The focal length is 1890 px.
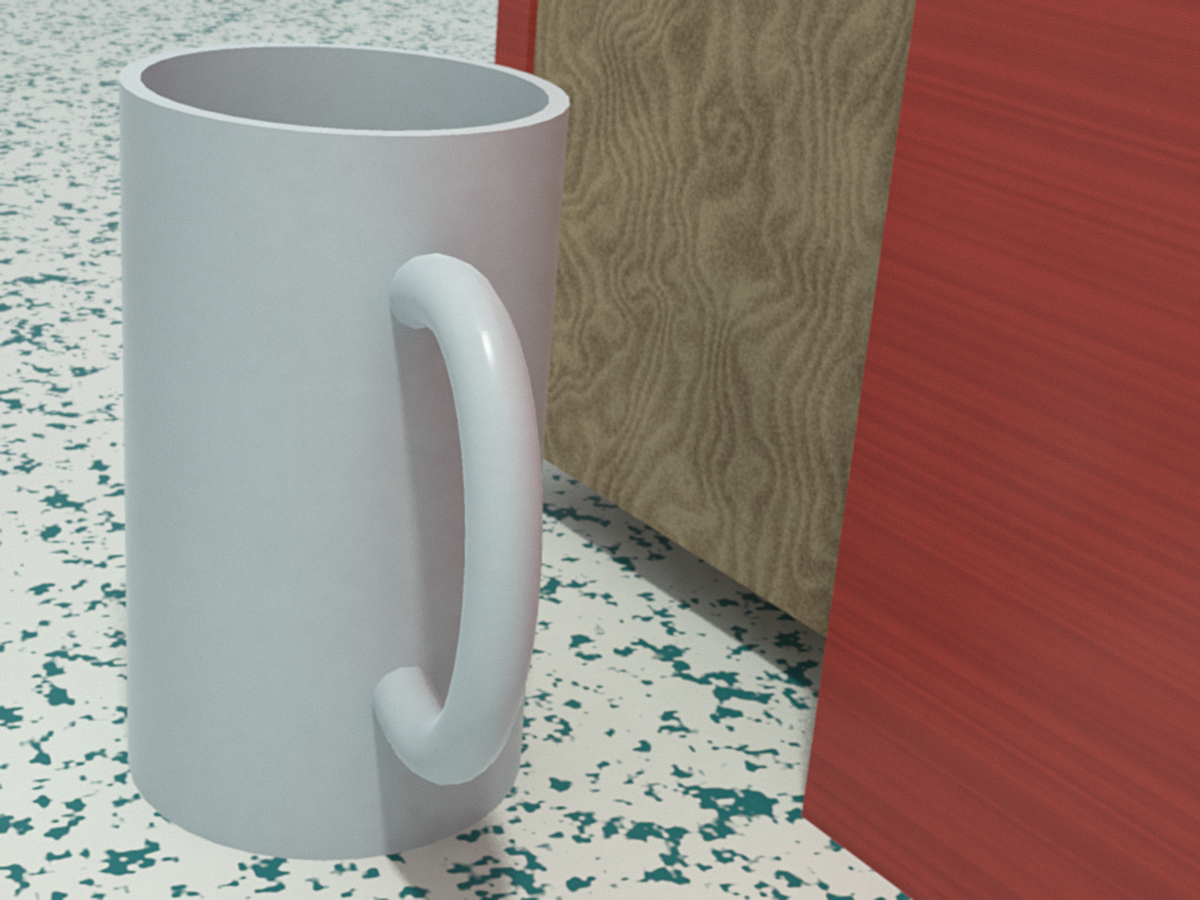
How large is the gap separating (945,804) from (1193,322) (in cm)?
8.8

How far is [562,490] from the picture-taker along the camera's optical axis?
43.4 cm

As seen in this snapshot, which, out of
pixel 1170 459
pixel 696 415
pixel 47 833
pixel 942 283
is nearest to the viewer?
pixel 1170 459

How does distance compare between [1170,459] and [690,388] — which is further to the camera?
[690,388]

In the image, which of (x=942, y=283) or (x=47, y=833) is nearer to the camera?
(x=942, y=283)

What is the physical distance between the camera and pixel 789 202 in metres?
0.331

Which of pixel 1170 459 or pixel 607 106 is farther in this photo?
pixel 607 106

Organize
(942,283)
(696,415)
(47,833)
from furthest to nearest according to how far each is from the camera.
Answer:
(696,415)
(47,833)
(942,283)

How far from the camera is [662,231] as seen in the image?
36.2 cm

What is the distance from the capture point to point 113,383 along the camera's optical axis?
18.68 inches

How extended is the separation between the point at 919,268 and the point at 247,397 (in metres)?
0.098

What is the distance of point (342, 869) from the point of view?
28.9 cm

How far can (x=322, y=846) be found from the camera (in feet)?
0.952

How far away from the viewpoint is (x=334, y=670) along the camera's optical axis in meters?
0.279

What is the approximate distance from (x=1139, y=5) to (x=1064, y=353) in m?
0.046

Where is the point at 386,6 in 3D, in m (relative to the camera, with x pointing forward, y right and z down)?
(1.053, -0.119, -0.248)

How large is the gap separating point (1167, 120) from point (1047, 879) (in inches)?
4.28

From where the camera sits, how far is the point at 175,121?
25.5cm

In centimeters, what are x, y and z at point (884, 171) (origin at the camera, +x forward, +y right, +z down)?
(31.0, 4.7, -4.6)

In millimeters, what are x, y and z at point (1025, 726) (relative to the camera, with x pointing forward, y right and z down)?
(268, 61, 39)

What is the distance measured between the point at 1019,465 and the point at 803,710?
0.099 meters

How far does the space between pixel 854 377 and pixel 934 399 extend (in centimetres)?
5.1

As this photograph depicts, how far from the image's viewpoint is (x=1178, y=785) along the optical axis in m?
0.247
